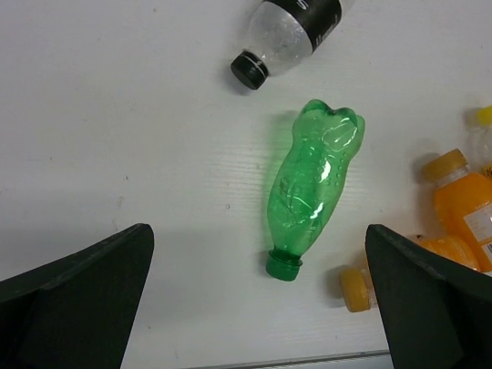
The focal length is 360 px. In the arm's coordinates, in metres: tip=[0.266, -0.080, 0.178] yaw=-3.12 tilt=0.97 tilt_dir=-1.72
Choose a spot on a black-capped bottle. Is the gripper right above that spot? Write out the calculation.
Black-capped bottle: pixel (296, 10)
Where the gripper would land: (218, 222)
Offset right in the image ≈ 0.056 m
Offset up in the image ≈ 0.172 m
Image right, in the arm's axes = (cos(yaw), sin(yaw)) = (cos(-3.12), sin(-3.12)) = (-1.000, -0.022)
Image up, in the arm's axes = (-sin(yaw), cos(yaw)) = (0.022, -1.000)
Move = offset right × image right + offset up × image up = 0.056 × (-1.000, -0.022) + 0.172 × (0.022, -1.000) = (-0.052, -0.173) m
New position = tip + move = (0.266, -0.080) + (-0.052, -0.173) = (0.214, -0.253) m
Length of the move = √((-0.052)² + (-0.173)²) = 0.181 m
Lined up (within 0.02 m)? 0.181 ≥ 0.02, so no
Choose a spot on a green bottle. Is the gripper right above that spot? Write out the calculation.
Green bottle: pixel (313, 183)
Where the gripper would land: (218, 222)
Offset right in the image ≈ 0.071 m
Offset up in the image ≈ 0.032 m
Image right, in the arm's axes = (cos(yaw), sin(yaw)) = (cos(-3.12), sin(-3.12)) = (-1.000, -0.022)
Image up, in the arm's axes = (-sin(yaw), cos(yaw)) = (0.022, -1.000)
Move = offset right × image right + offset up × image up = 0.071 × (-1.000, -0.022) + 0.032 × (0.022, -1.000) = (-0.070, -0.034) m
New position = tip + move = (0.266, -0.080) + (-0.070, -0.034) = (0.196, -0.114) m
Length of the move = √((-0.070)² + (-0.034)²) = 0.078 m
Lined up (within 0.02 m)? 0.078 ≥ 0.02, so no
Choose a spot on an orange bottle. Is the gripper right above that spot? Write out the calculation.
Orange bottle: pixel (479, 210)
Where the gripper would land: (218, 222)
Offset right in the image ≈ 0.228 m
Offset up in the image ≈ 0.010 m
Image right, in the arm's axes = (cos(yaw), sin(yaw)) = (cos(-3.12), sin(-3.12)) = (-1.000, -0.022)
Image up, in the arm's axes = (-sin(yaw), cos(yaw)) = (0.022, -1.000)
Move = offset right × image right + offset up × image up = 0.228 × (-1.000, -0.022) + 0.010 × (0.022, -1.000) = (-0.228, -0.015) m
New position = tip + move = (0.266, -0.080) + (-0.228, -0.015) = (0.038, -0.095) m
Length of the move = √((-0.228)² + (-0.015)²) = 0.228 m
Lined up (within 0.02 m)? 0.228 ≥ 0.02, so no
